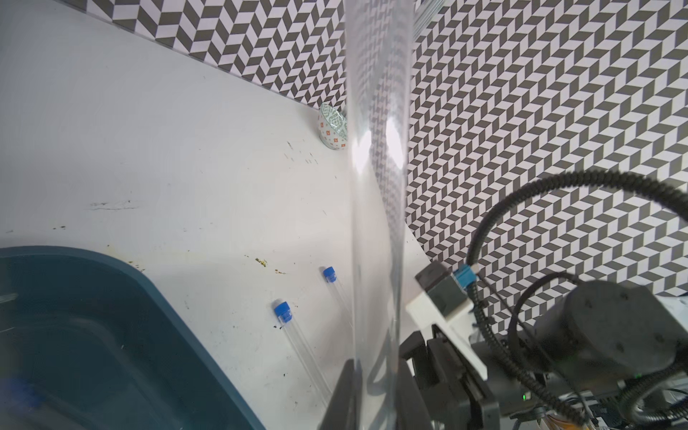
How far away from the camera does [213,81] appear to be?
0.435 m

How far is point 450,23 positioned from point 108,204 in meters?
0.816

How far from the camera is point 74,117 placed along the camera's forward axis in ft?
0.812

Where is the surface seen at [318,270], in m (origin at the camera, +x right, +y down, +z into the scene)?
(-0.066, 0.063, 0.371)

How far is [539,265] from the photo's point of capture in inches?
25.12

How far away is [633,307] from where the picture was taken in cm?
16.4

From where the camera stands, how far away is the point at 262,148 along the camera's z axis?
43.3cm

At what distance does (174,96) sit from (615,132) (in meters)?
0.852

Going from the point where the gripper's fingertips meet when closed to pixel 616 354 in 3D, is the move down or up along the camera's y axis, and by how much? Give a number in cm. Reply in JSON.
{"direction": "down", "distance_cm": 2.5}

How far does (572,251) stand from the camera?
599 millimetres

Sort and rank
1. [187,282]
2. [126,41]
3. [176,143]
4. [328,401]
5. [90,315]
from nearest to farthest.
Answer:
[90,315]
[187,282]
[328,401]
[176,143]
[126,41]

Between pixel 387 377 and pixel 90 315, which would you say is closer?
pixel 387 377

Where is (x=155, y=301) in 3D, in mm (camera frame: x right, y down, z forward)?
(-137, 46, 160)

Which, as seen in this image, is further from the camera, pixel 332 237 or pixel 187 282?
pixel 332 237

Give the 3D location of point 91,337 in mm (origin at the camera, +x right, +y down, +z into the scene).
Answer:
(-199, 75, 176)

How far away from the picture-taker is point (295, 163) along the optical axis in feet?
1.582

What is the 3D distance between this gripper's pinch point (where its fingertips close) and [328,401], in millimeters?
227

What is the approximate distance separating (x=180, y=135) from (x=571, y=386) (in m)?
0.484

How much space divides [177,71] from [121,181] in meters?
0.243

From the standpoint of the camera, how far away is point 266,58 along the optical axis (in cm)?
51.8

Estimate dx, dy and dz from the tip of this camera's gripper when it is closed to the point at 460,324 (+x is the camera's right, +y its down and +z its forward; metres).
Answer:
(0.080, 0.023, 0.100)

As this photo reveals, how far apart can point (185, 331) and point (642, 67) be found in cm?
85.9

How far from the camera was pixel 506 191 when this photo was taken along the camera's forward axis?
2.130ft

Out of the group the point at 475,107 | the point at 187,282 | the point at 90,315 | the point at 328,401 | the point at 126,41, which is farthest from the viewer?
the point at 475,107

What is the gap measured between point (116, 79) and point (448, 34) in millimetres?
731

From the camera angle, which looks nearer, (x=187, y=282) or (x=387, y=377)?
(x=387, y=377)

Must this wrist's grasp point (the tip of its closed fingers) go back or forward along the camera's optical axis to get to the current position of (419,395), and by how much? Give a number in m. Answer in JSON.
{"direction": "back", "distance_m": 0.023}
